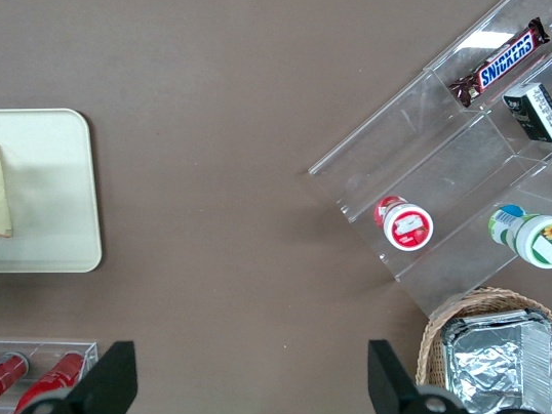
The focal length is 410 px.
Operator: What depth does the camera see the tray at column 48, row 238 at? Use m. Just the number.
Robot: 0.648
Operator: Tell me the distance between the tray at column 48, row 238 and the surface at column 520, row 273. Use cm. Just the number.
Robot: 74.6
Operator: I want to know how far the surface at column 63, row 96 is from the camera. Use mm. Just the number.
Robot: 603
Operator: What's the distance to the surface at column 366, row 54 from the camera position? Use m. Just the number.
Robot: 0.573
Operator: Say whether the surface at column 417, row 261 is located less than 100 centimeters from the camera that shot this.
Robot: Yes.
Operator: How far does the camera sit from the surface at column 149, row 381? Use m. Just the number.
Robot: 0.701
